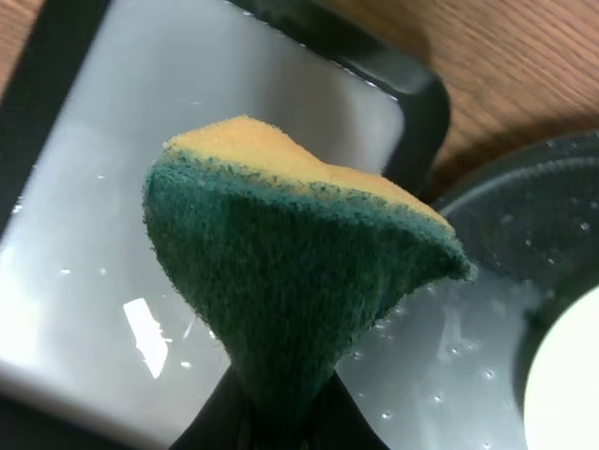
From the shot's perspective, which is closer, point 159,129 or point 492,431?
point 159,129

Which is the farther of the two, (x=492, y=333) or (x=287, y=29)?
(x=492, y=333)

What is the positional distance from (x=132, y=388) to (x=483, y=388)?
22.0 centimetres

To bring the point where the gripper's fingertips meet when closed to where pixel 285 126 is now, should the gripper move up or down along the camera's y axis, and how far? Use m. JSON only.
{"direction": "up", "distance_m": 0.088}

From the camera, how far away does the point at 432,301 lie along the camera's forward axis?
25.2cm

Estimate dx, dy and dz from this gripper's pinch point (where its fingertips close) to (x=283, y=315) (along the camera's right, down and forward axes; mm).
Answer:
(3, -19, -28)

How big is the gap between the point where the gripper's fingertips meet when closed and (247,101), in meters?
0.162

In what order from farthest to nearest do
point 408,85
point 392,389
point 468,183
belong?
point 392,389, point 468,183, point 408,85

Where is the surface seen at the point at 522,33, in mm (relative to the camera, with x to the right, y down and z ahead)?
(128, -111, 238)

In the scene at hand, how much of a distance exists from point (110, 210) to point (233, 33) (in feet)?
0.384

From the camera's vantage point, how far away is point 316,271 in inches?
2.58

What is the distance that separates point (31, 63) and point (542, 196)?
0.281m

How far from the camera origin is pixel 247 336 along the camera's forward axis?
0.226ft

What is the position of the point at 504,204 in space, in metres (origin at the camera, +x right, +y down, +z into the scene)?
(0.122, -0.012, 0.247)

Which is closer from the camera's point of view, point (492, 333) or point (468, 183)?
point (468, 183)

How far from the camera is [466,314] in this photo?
0.841ft

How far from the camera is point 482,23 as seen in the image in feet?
0.768

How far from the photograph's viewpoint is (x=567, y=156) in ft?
0.800

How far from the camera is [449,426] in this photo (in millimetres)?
267

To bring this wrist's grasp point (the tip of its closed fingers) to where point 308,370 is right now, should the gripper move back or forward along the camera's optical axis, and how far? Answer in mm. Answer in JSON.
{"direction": "back", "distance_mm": 25}

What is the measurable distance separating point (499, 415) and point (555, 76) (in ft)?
0.706

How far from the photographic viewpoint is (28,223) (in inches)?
8.36

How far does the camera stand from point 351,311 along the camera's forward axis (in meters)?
0.069

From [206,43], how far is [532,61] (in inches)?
7.38

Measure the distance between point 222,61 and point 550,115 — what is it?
0.642 ft

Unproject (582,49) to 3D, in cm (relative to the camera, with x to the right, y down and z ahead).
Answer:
(16.6, -10.3, 24.5)

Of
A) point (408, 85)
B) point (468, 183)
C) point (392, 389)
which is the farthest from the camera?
point (392, 389)
